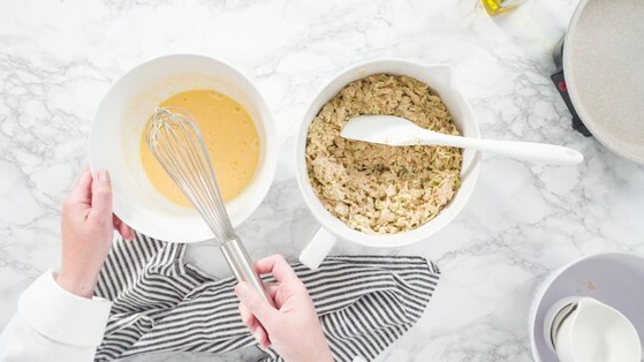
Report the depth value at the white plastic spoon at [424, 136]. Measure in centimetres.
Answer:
79.9cm or so.
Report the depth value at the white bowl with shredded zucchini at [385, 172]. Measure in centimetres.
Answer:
86.8cm or so.
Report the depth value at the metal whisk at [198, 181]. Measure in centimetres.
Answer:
86.1cm or so.
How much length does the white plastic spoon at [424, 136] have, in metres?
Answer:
0.264m, roughly.
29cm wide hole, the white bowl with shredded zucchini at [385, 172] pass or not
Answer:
Yes.
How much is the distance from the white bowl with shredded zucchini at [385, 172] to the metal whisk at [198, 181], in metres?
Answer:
roughly 0.218m
